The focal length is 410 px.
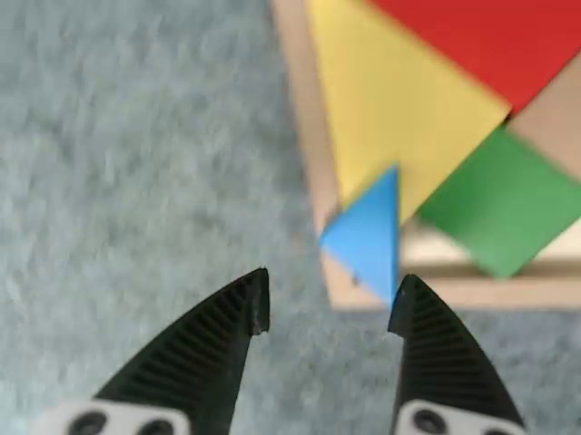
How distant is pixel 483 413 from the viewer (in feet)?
0.252

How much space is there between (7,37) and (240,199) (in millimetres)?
115

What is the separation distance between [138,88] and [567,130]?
14.4 centimetres

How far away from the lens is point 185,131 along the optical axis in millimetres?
155

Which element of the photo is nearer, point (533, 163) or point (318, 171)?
point (533, 163)

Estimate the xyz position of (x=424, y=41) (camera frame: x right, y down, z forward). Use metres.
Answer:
(0.034, -0.049, 0.113)

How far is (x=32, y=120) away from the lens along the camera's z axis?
0.575 ft

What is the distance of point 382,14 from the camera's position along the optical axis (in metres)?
0.114

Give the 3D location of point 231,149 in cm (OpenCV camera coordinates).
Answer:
(-2.5, -2.5, 15.2)

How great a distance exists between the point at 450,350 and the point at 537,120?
2.80 inches

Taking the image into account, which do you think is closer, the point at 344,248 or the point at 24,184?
the point at 344,248

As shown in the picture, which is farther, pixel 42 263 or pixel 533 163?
pixel 42 263

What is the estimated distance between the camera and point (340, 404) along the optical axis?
0.603 ft

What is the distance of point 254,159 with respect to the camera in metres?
0.151

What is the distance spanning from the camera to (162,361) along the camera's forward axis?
89mm

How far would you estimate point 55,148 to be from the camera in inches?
6.95

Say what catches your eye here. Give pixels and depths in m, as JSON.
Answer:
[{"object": "wooden tray", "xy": [300, 108], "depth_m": 0.132}, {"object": "small blue triangle", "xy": [369, 236], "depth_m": 0.135}, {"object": "yellow triangle", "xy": [399, 101], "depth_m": 0.121}]
